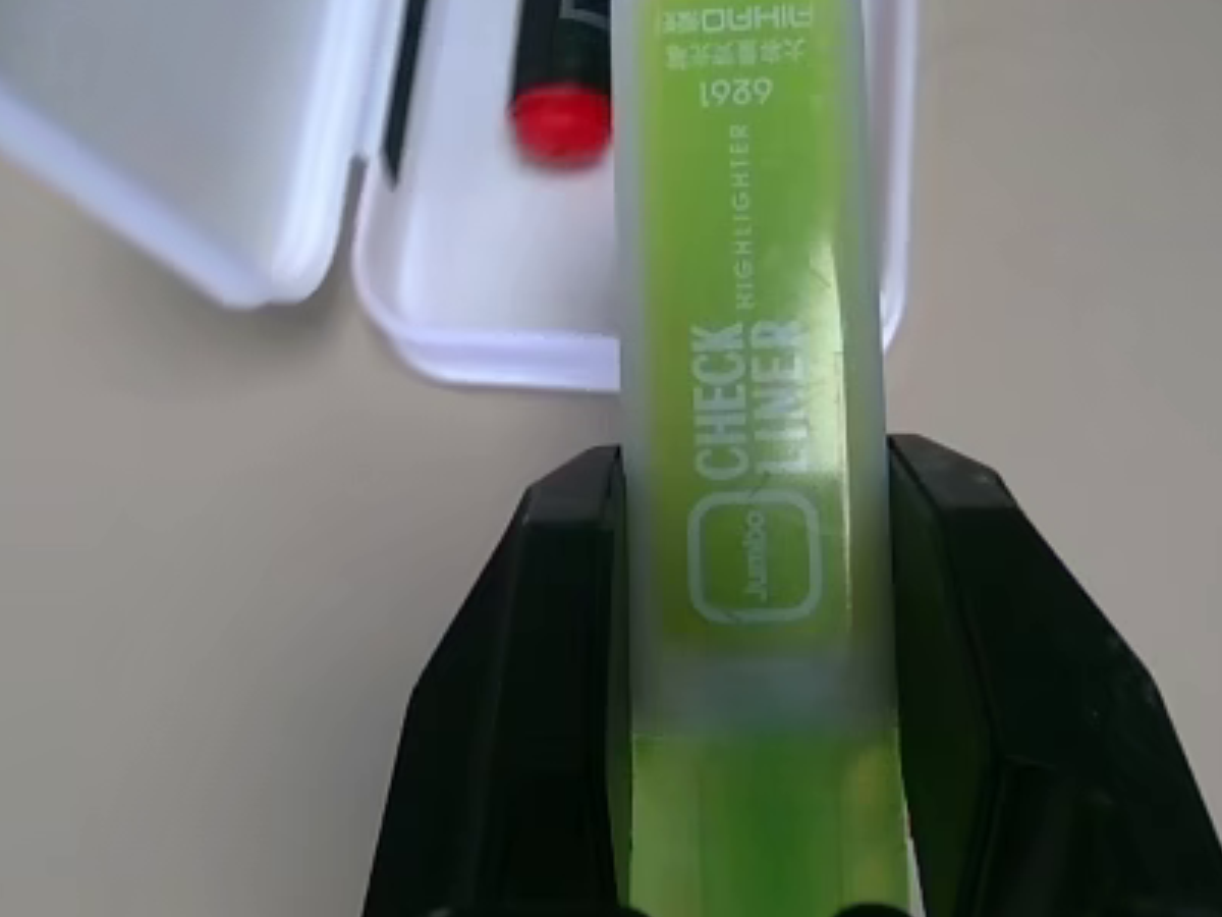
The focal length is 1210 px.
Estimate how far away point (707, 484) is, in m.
0.109
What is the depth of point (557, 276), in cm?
19.4
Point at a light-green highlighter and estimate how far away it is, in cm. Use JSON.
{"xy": [768, 820], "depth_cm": 10.5}
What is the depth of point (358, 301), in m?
0.195
